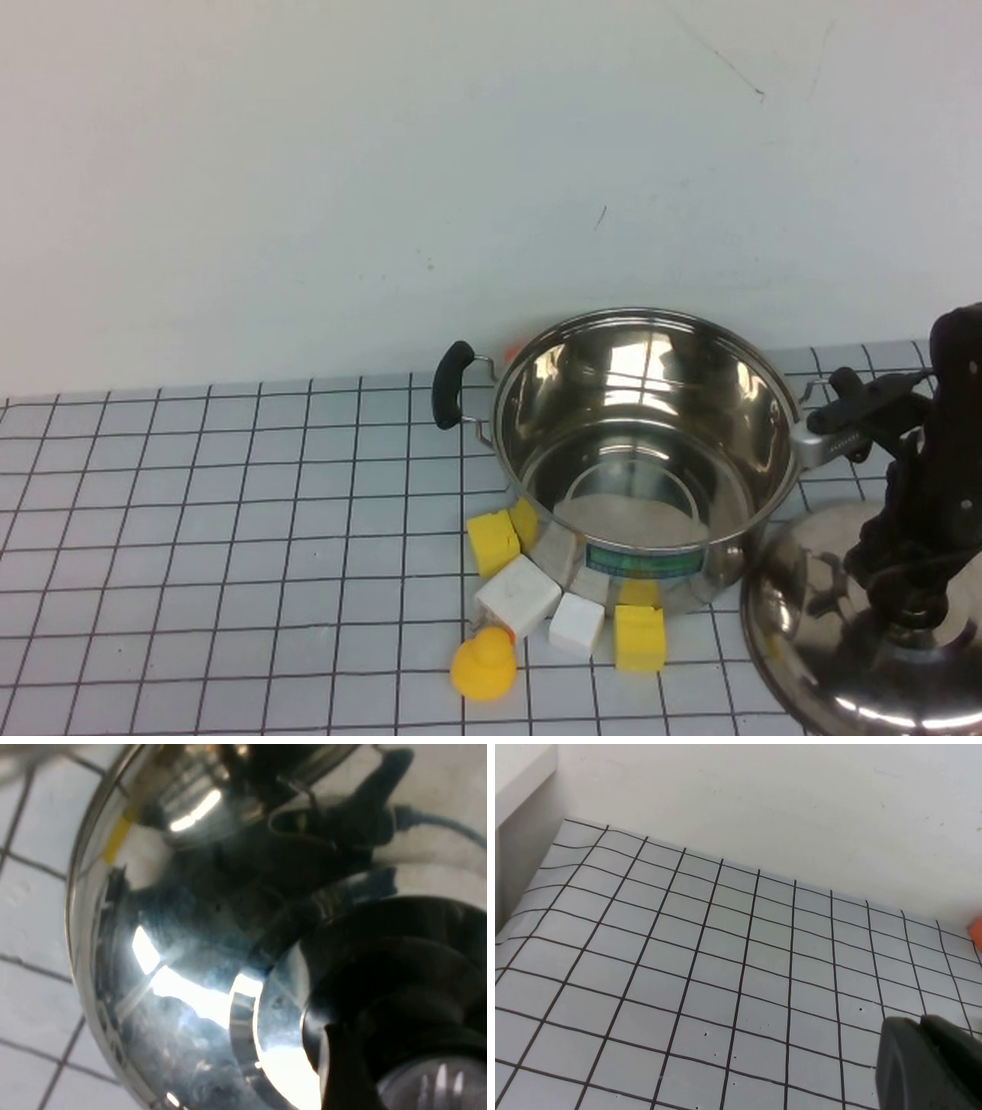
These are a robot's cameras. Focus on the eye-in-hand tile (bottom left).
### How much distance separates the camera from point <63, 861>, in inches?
6.6 inches

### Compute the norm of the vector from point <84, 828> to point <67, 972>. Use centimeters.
6.2 centimeters

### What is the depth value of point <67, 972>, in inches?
7.2 inches

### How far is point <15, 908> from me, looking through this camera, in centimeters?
17.2 centimeters

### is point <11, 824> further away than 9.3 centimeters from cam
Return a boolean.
true

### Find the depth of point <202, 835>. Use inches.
5.4 inches

